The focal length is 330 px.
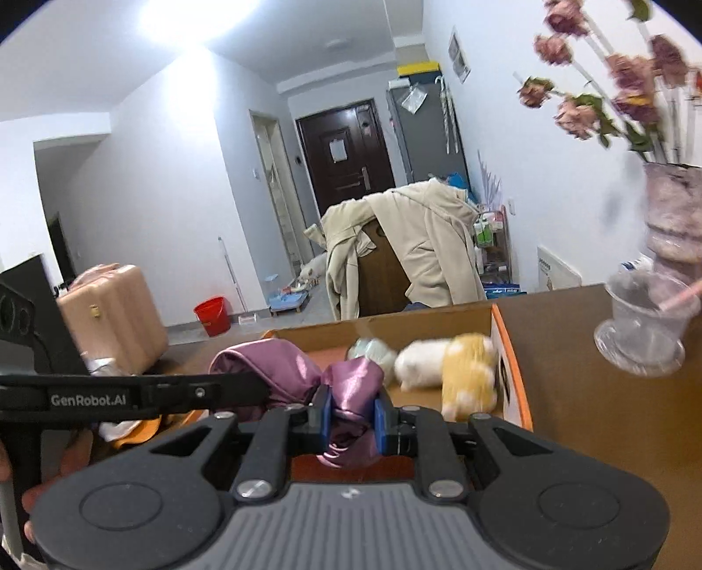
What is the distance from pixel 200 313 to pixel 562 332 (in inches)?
120.25

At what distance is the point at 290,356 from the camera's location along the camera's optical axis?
0.196 metres

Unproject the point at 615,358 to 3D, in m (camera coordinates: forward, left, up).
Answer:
(0.318, -0.339, -0.055)

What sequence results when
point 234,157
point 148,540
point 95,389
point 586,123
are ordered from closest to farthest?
1. point 148,540
2. point 95,389
3. point 586,123
4. point 234,157

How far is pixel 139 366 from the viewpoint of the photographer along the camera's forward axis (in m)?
0.579

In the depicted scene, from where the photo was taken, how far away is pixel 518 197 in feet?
4.671

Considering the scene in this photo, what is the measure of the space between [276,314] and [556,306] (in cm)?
275.1

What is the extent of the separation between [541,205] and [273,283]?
2.578 meters

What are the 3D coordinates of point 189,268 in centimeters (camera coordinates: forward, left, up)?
(294.1, 163.7, 47.5)

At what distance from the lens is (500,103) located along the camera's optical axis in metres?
1.236

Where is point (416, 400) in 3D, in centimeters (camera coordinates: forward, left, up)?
(37.0, -7.4, -10.0)

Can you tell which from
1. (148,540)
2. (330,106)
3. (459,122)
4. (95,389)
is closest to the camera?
(148,540)

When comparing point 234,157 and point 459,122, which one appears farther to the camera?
point 234,157

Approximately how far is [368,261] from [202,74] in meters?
2.636

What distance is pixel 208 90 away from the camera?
218.3 cm

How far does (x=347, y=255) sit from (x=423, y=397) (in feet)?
2.584

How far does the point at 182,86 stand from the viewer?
2.154m

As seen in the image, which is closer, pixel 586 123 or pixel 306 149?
pixel 586 123

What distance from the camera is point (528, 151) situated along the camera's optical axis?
1.125 meters

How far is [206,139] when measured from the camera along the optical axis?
7.793 ft

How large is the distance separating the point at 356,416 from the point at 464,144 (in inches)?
114.68

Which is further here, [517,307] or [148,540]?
[517,307]

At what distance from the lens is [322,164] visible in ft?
14.574
